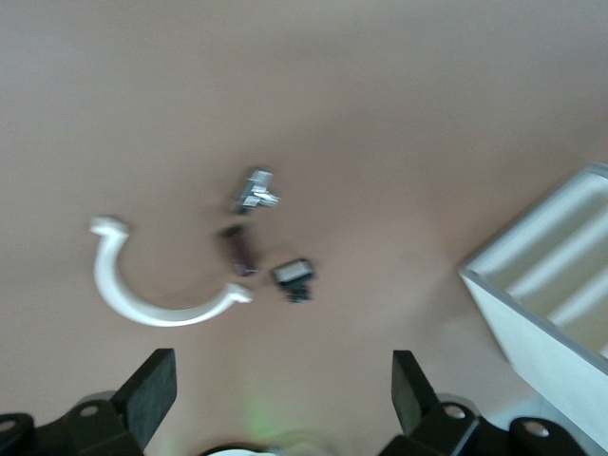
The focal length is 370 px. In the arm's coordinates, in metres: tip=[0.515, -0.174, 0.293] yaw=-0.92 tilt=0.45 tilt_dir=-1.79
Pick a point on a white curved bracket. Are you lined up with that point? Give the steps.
White curved bracket: at (112, 232)
Where the gripper would land: (219, 185)
Offset right in the picture ≈ -0.121 m
Offset up in the picture ≈ -0.035 m
Picture right, in the arm's axes = (cos(yaw), sin(yaw)) = (cos(-0.92), sin(-0.92)) = (0.606, -0.796)
Picture up, in the arm's axes = (-sin(yaw), cos(yaw)) = (0.796, 0.606)
Move = offset right × picture right + offset up × picture up = -0.121 × (0.606, -0.796) + (-0.035) × (0.796, 0.606) = (-0.101, 0.075) m
New position = tip + move = (0.515, -0.174) + (-0.101, 0.075) = (0.414, -0.099) m
Length of the move = √((-0.101)² + 0.075²) = 0.126 m
Lined up (within 0.02 m)? 0.126 ≥ 0.02, so no
